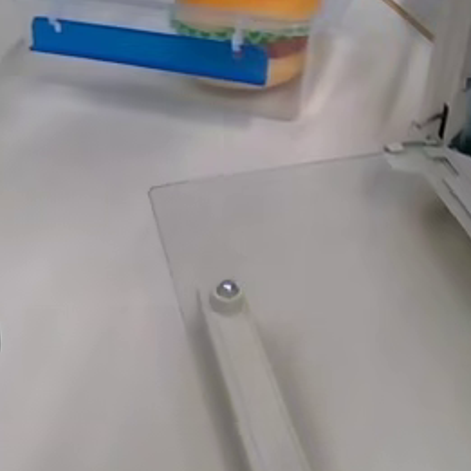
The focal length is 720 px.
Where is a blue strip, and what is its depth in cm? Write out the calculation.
Position in the image: (197, 56)
Opposite edges: (31, 31), (268, 67)
Size in the image = √((268 - 31)² + (67 - 31)²) = 240 px
Actual size ≈ 13.7 cm
Depth = focal length × actual size / size in the image = 720 × 13.7 / 240 = 41.1 cm
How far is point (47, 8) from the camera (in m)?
0.40
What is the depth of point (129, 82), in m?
0.45
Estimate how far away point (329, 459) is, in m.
0.27
